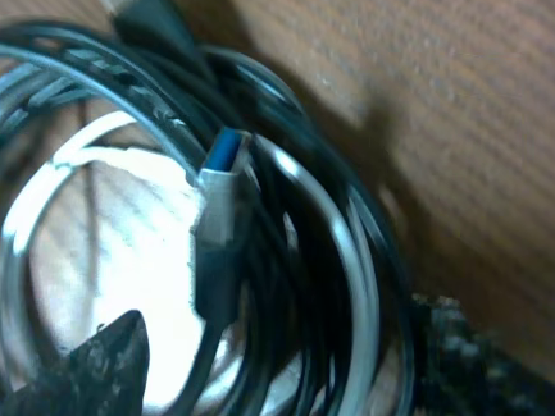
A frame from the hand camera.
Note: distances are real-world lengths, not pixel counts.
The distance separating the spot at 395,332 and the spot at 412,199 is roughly 3 centimeters.
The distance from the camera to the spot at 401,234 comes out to 10 centimeters.
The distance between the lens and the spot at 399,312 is 9 centimeters.
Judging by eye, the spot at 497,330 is 10 centimeters from the camera.
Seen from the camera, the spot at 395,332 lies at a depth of 10 centimeters.
